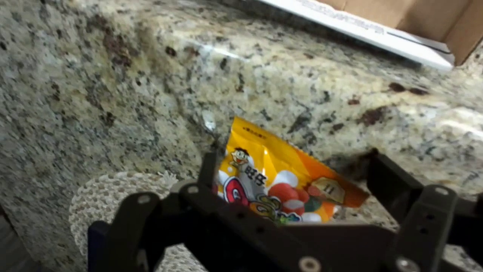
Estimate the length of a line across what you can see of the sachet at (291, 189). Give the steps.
Real size: about 7.8 cm
Opposite edges: (224, 154), (335, 213)
Size in the image = sqrt((335 - 224)^2 + (213 - 154)^2) = 126 px
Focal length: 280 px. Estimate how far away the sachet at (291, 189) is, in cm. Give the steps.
Depth = focal length * real size / size in the image = 280 * 7.8 / 126 = 17.3 cm
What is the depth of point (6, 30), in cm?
20.7
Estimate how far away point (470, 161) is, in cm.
13.9
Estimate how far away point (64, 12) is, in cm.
17.9
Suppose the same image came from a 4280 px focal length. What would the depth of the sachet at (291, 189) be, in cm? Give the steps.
Depth = focal length * real size / size in the image = 4280 * 7.8 / 126 = 265.0 cm
